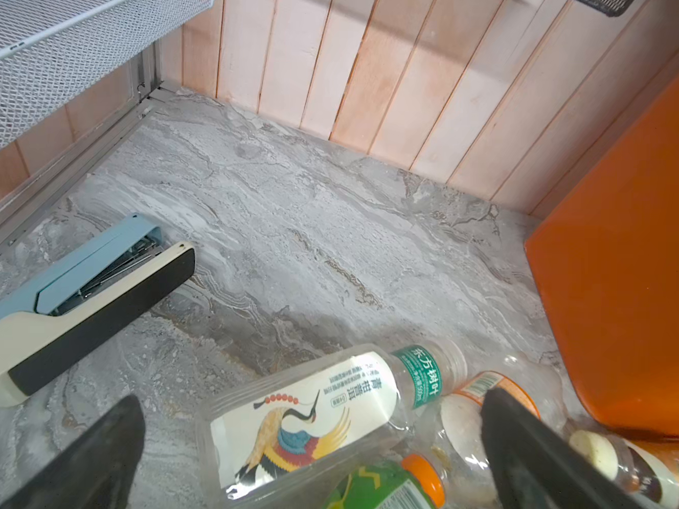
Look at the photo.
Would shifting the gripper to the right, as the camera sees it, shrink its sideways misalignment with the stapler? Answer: no
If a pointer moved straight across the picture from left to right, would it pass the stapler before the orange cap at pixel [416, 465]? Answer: yes
